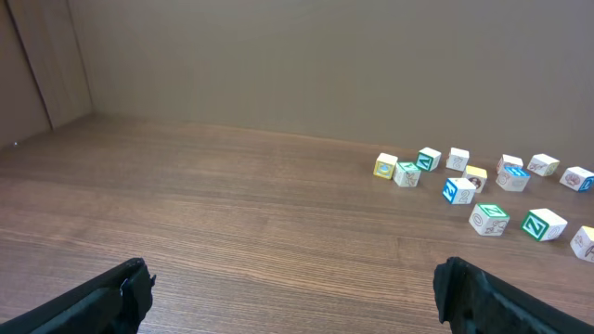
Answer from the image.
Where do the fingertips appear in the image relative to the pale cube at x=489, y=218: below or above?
below
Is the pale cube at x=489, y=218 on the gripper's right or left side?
right
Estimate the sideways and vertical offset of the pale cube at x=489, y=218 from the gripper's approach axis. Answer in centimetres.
24.7 centimeters to the right and 15.5 centimeters down
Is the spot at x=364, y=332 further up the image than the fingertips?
no
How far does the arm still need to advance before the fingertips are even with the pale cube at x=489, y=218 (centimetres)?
24.6 centimeters
